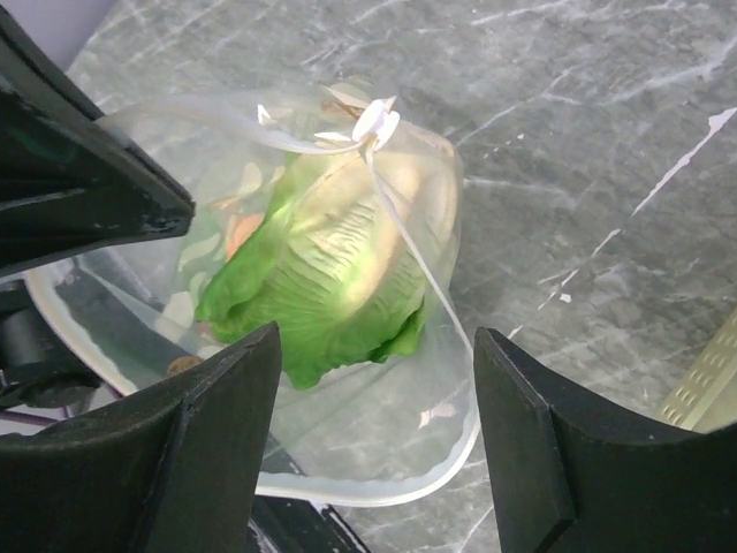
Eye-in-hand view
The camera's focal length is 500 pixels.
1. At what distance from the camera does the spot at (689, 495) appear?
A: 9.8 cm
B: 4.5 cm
B: 4.5 cm
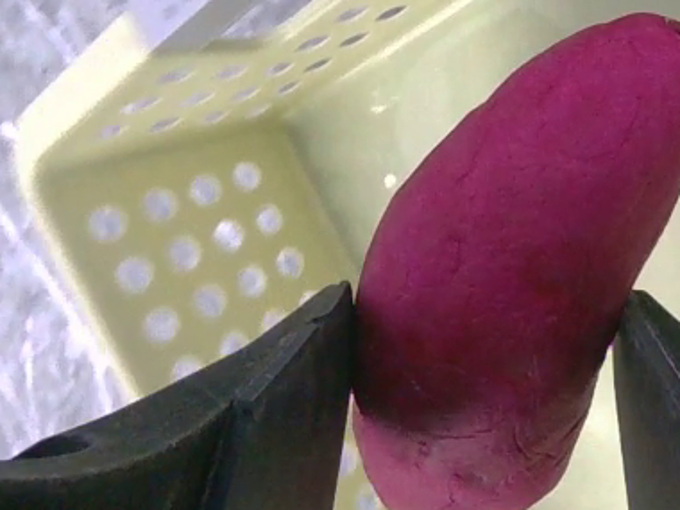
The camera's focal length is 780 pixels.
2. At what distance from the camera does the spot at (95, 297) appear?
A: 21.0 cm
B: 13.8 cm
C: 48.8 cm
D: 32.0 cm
A: 21.0 cm
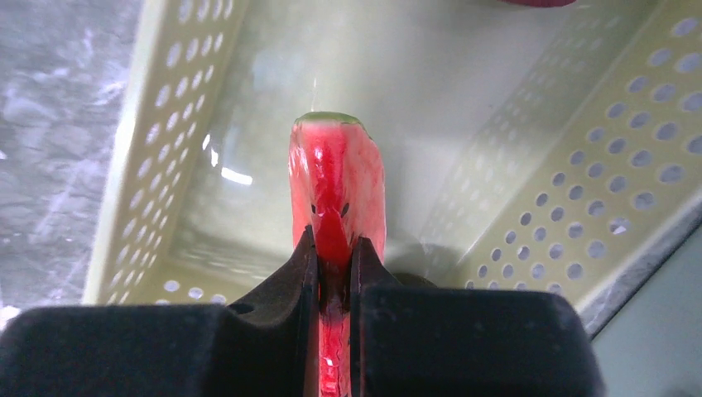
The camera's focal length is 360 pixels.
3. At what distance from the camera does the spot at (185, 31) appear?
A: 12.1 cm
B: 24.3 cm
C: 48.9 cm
A: 12.1 cm
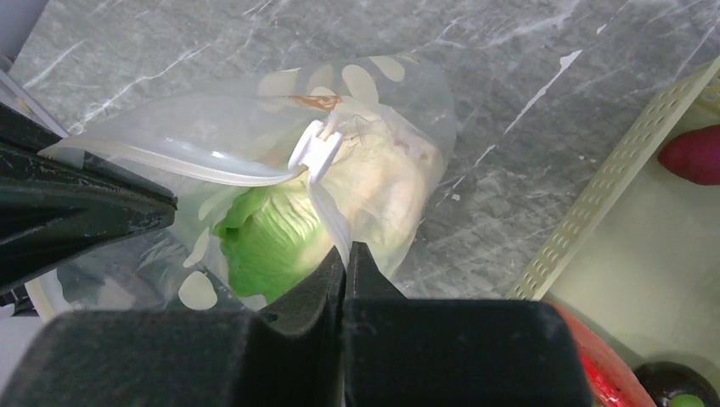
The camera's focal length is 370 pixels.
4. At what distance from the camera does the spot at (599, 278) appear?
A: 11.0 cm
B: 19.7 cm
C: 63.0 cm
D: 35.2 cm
D: 35.2 cm
